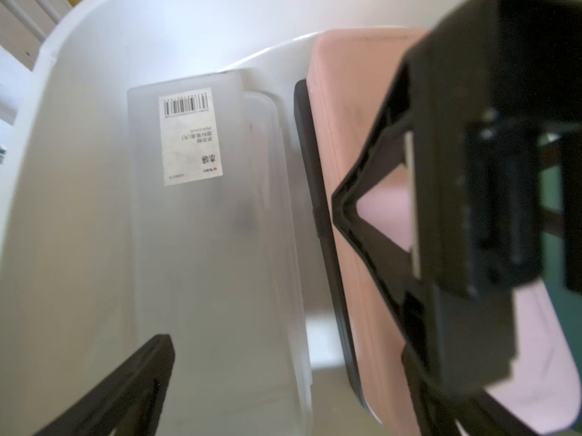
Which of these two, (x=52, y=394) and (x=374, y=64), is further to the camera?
(x=374, y=64)

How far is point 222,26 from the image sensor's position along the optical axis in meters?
0.153

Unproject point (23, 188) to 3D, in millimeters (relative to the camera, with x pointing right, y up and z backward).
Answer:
(-109, 11, -95)

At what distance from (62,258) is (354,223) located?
12.9 centimetres

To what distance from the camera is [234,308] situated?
4.59 inches

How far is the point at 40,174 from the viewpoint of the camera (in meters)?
0.102

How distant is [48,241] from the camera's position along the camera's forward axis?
10.1 centimetres

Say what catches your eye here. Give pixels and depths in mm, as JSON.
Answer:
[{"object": "translucent pencil case", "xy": [204, 245], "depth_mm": 123}, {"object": "pink pencil case", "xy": [348, 132], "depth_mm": 128}]

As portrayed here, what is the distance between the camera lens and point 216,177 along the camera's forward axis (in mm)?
131

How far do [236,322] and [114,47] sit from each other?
0.510 feet

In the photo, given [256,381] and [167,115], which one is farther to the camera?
[167,115]

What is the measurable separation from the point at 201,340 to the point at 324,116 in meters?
0.122

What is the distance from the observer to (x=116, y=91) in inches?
5.43

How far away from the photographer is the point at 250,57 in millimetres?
174

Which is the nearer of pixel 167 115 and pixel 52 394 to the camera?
pixel 52 394

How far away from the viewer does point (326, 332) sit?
6.02 inches

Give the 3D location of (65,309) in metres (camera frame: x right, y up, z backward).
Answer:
(-0.099, -0.038, -0.105)

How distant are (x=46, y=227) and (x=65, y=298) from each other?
0.030m
